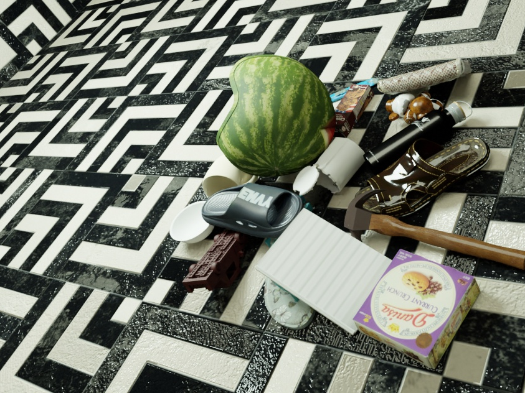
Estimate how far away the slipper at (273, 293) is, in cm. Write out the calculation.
Edges: (264, 240), (309, 323)
Physical size across the view ≈ 17.3 cm
Apparent size = sqrt((309 - 264)^2 + (323 - 240)^2) = 94 px
Focal length ≈ 570 px
Distance from the camera = focal length * physical size / apparent size = 570 * 17.3 / 94 = 104.9 cm
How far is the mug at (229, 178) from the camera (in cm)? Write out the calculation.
Edges: (205, 194), (257, 177)
Physical size across the view ≈ 12.2 cm
Apparent size = sqrt((257 - 205)^2 + (194 - 177)^2) = 55 px
Distance from the camera = focal length * physical size / apparent size = 570 * 12.2 / 55 = 126.4 cm
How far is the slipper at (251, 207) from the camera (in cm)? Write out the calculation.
Edges: (208, 198), (293, 220)
Physical size across the view ≈ 17.5 cm
Apparent size = sqrt((293 - 208)^2 + (220 - 198)^2) = 88 px
Distance from the camera = focal length * physical size / apparent size = 570 * 17.5 / 88 = 113.4 cm
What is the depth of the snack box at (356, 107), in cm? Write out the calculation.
Edges: (368, 85), (335, 135)
Physical size across the view ≈ 13.7 cm
Apparent size = sqrt((368 - 335)^2 + (135 - 85)^2) = 60 px
Distance from the camera = focal length * physical size / apparent size = 570 * 13.7 / 60 = 130.2 cm
